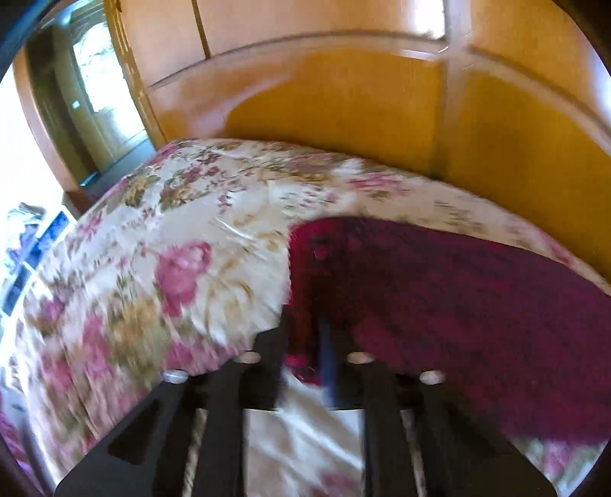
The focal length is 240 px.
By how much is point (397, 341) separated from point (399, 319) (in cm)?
1.1

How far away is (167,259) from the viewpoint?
0.167 m

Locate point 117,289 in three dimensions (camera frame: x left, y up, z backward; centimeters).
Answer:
(16.3, -3.1, -15.6)

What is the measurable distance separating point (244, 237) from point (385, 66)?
0.230m

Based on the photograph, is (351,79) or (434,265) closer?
(434,265)

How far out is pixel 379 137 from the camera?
254 mm

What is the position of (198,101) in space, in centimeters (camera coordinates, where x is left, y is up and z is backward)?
(22.5, 33.0, -39.4)

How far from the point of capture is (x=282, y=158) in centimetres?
23.4

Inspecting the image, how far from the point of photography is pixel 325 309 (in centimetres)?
11.1

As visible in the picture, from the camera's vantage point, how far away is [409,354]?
0.303 feet

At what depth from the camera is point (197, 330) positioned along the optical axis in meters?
0.129

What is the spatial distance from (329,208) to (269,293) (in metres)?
0.078

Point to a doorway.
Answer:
[96, 96]

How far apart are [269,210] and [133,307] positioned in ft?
0.441

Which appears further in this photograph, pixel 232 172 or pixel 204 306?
pixel 232 172

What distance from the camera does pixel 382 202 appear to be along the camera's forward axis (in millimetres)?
169

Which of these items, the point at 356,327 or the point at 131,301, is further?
the point at 131,301

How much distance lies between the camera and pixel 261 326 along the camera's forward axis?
126 mm
